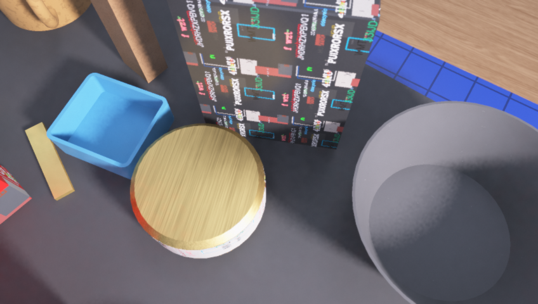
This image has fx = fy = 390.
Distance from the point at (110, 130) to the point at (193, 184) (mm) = 98
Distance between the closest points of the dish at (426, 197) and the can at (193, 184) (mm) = 55
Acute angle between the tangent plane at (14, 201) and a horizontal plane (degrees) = 90
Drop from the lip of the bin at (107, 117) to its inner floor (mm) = 21
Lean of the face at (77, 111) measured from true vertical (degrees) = 0
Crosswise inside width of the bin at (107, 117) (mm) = 54
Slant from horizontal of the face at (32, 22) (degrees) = 88
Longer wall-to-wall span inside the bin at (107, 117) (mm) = 61
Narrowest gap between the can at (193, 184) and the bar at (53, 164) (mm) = 51
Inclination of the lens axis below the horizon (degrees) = 65
